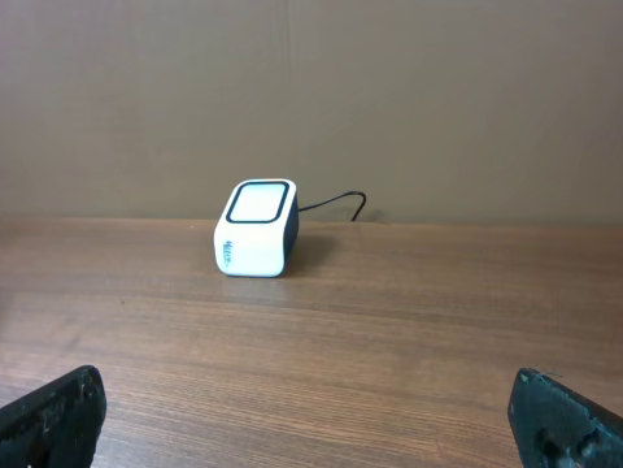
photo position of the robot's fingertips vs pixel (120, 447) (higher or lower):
Higher
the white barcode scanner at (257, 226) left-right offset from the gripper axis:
Left: 6.3 cm
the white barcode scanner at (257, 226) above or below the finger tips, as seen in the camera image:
Above
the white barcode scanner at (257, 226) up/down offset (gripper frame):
Down: 13.3 cm
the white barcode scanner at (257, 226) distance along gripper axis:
39.3 cm
